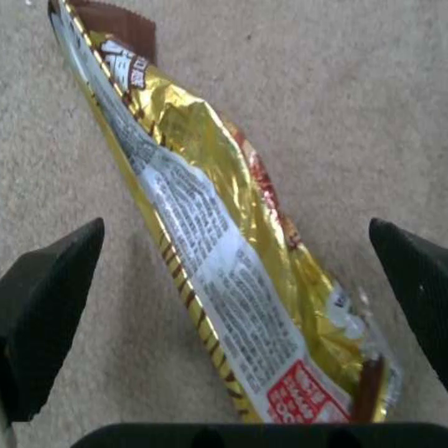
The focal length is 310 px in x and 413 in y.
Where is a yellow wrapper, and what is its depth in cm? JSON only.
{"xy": [297, 359], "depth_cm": 12.1}
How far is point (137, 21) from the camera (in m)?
0.153
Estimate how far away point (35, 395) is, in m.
0.081
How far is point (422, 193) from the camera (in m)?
0.176
